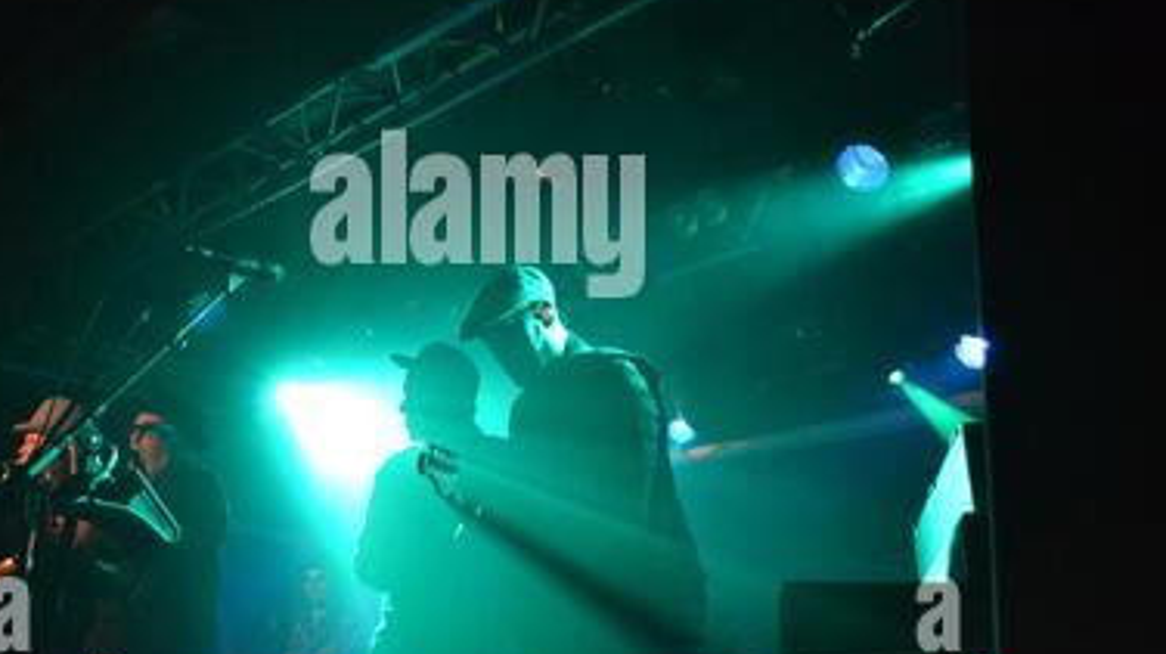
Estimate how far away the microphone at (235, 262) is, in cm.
395.9
